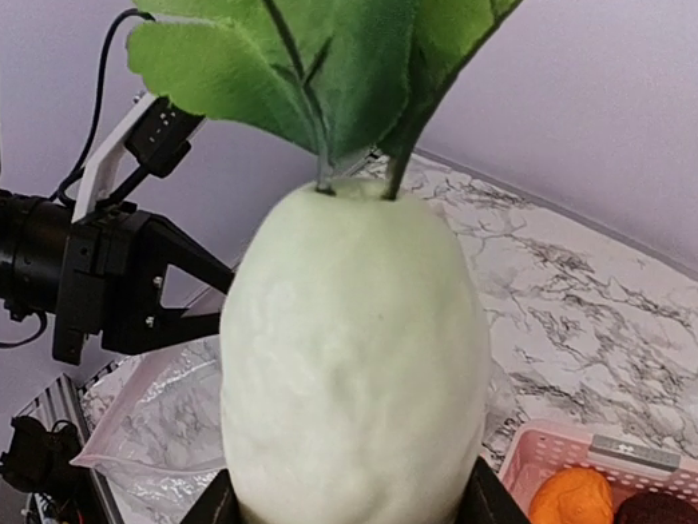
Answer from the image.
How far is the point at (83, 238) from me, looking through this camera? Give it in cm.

About 16.9 cm

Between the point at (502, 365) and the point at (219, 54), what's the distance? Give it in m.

About 0.476 m

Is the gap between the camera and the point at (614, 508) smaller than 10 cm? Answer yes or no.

No

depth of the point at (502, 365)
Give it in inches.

About 19.0 in

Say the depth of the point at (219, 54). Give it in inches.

About 2.9 in

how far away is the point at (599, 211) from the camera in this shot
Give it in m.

About 0.570 m

